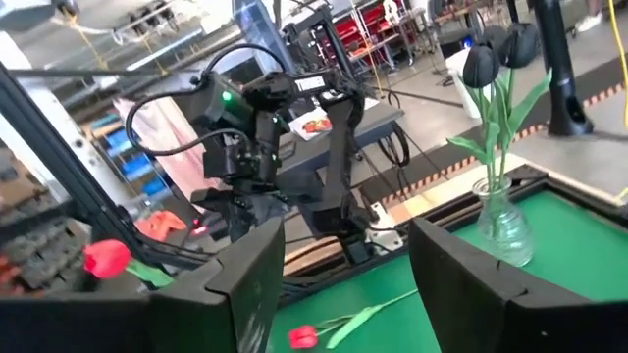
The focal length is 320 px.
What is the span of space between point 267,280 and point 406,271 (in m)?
0.53

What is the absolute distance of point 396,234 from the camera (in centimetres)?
63.5

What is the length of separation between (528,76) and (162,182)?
4762 mm

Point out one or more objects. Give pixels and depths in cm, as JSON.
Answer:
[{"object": "pale label", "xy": [316, 83], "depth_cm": 57.4}]

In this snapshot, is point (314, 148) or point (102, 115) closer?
point (314, 148)

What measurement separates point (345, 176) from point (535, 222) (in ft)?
1.08

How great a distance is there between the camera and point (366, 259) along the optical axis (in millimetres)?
609

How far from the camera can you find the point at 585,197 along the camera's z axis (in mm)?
506

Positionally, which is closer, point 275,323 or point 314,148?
point 275,323

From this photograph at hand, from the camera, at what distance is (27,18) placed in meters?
2.90

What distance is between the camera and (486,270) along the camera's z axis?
0.07 m

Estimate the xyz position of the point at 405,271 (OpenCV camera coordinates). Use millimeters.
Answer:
(156, 164, 562)

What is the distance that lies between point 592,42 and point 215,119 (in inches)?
188.05

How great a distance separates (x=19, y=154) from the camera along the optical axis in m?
3.17

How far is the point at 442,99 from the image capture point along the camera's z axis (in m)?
4.16

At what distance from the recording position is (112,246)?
15.20 inches

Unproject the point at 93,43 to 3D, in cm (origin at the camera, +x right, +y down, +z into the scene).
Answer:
(-288.8, -174.0, 403.3)

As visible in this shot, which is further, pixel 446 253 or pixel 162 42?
pixel 162 42
